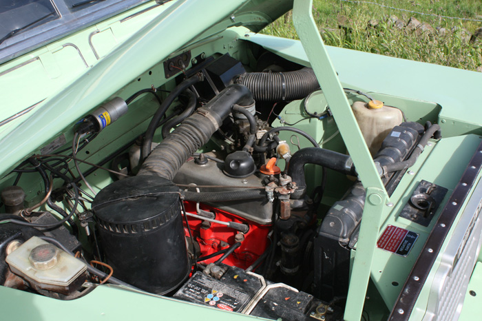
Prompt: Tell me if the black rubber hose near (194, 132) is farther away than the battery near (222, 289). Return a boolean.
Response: true

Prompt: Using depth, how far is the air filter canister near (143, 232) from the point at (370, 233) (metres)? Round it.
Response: roughly 0.5 metres

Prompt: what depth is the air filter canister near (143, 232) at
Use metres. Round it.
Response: About 1.3 metres from the camera.

